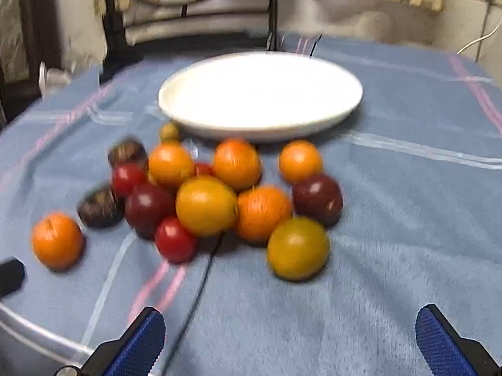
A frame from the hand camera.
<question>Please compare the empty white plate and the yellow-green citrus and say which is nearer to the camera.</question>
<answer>yellow-green citrus</answer>
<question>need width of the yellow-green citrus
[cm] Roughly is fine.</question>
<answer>4</answer>
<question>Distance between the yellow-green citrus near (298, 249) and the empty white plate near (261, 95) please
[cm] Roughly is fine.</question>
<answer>29</answer>
